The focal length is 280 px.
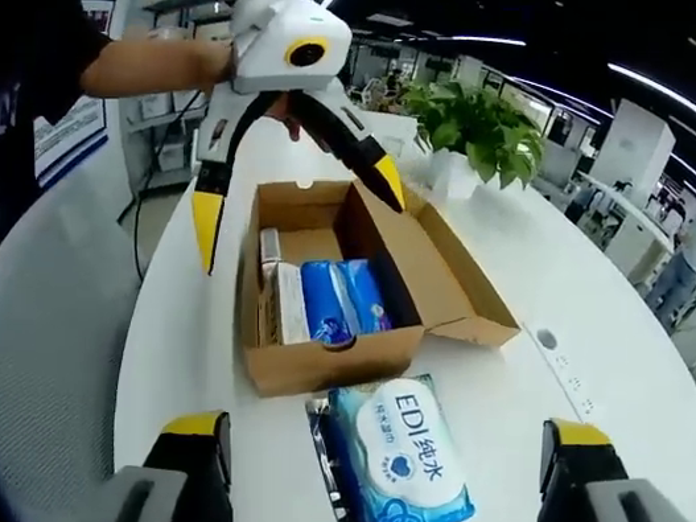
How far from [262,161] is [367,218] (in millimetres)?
491

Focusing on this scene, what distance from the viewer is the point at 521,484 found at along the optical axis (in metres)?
0.18

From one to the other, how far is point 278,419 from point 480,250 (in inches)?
18.00

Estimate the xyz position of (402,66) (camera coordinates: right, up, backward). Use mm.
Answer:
(1020, 4404, -5062)

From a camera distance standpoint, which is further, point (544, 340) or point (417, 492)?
point (544, 340)

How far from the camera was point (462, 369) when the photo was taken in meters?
0.29

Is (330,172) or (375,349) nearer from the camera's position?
(375,349)

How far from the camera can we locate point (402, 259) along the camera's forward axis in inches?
12.24

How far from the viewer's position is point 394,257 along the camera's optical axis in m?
0.30

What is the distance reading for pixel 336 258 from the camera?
424 mm

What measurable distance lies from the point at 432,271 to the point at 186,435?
1.121ft

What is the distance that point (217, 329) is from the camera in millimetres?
304

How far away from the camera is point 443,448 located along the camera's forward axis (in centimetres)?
16.5

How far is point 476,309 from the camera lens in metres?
0.35

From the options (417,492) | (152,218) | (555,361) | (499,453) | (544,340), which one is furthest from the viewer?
(152,218)

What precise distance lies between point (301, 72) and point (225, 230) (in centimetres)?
35.4

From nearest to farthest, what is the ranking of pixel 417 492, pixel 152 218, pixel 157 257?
1. pixel 417 492
2. pixel 157 257
3. pixel 152 218

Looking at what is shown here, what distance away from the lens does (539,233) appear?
623 mm

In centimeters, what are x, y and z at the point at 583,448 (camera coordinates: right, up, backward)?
(7.3, -5.9, -4.9)

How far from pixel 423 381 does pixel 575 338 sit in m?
0.34

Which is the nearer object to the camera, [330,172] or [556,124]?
[330,172]

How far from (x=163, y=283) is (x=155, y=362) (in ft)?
0.44

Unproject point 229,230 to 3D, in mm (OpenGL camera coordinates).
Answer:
(-209, 56, -457)
